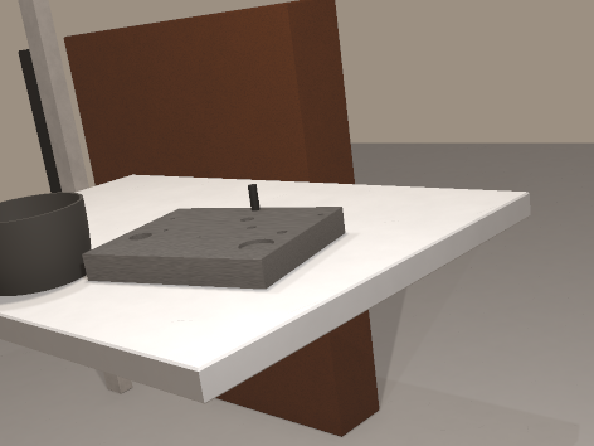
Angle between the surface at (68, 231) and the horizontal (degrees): 87
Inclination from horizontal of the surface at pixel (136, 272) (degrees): 90
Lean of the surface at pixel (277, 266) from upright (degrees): 0
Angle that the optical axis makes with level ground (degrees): 14
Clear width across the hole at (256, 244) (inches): 1.4
